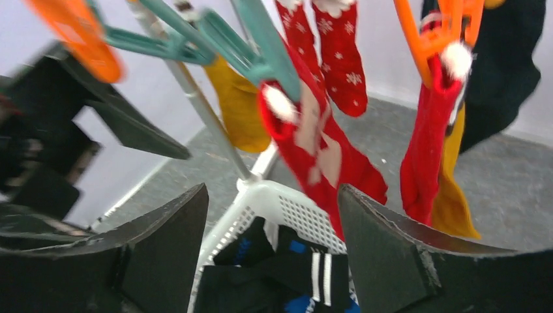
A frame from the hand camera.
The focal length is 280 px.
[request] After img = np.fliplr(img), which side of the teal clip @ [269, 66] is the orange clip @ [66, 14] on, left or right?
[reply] right
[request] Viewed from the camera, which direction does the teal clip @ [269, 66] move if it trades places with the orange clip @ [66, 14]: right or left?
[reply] left
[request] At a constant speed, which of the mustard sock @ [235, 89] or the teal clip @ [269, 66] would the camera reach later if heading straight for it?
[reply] the mustard sock
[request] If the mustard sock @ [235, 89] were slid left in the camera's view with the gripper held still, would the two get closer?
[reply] no
